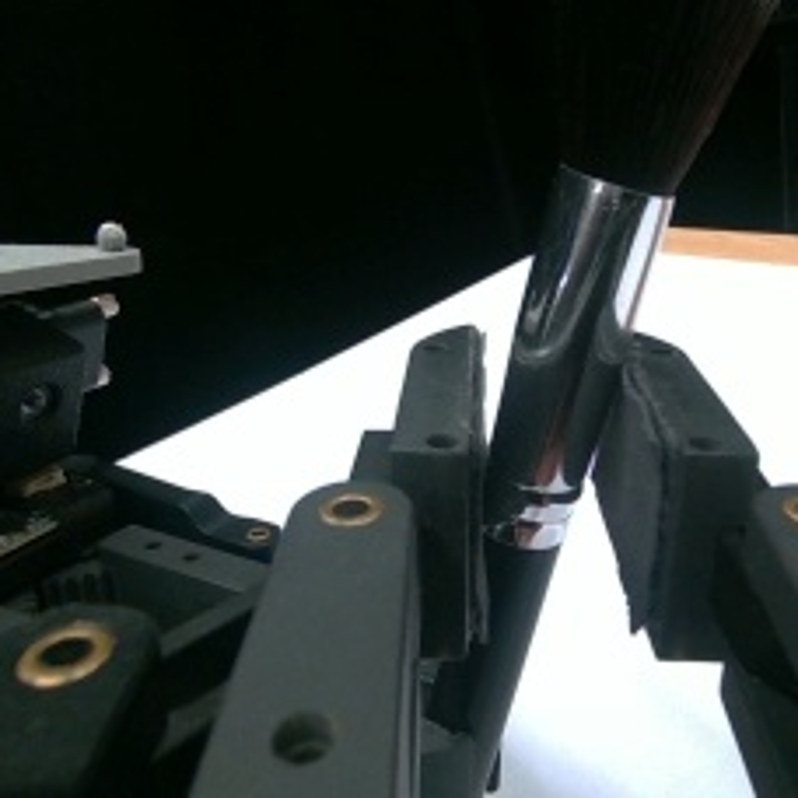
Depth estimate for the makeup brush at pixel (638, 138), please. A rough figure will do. 8 centimetres.
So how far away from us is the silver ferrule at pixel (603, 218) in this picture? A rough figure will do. 8 centimetres.
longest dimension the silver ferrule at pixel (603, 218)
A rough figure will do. 4 centimetres.
